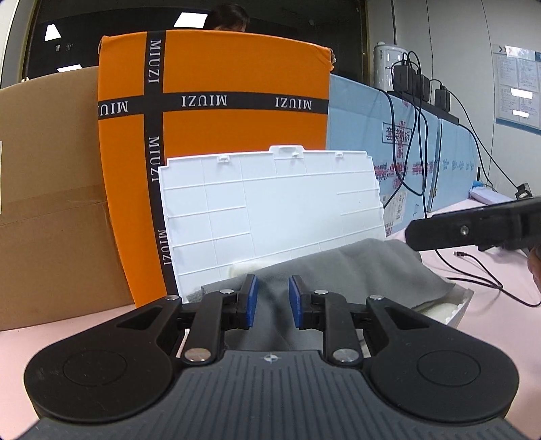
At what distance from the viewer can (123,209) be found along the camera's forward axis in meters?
0.180

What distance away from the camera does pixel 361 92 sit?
12.46 inches

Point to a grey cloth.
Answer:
(352, 271)

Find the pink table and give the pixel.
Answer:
(490, 325)

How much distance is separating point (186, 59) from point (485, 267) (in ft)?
1.841

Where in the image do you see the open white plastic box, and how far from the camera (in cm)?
(462,302), 15.0 cm

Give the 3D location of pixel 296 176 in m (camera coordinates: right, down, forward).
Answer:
(0.020, -0.036, 0.202)

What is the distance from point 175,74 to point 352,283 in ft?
0.660

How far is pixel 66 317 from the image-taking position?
0.225 meters

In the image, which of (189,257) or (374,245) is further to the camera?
(374,245)

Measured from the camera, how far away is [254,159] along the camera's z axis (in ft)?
0.613

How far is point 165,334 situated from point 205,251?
0.098 metres

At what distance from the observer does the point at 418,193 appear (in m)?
0.531

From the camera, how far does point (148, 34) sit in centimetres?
13.4

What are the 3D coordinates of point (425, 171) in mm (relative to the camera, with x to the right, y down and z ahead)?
(379, -121, 531)

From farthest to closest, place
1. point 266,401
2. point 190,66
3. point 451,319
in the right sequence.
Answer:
point 190,66, point 451,319, point 266,401

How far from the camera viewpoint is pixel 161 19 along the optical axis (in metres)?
2.219

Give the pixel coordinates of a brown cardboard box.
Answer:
[51,203]

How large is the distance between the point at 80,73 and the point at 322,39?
3550 millimetres

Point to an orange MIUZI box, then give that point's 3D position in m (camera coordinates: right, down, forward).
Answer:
(216, 102), at (-0.042, -0.092, 0.177)

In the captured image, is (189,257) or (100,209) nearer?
(189,257)

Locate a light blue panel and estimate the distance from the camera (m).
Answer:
[399, 142], 0.421 m

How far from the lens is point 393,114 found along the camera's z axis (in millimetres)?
379
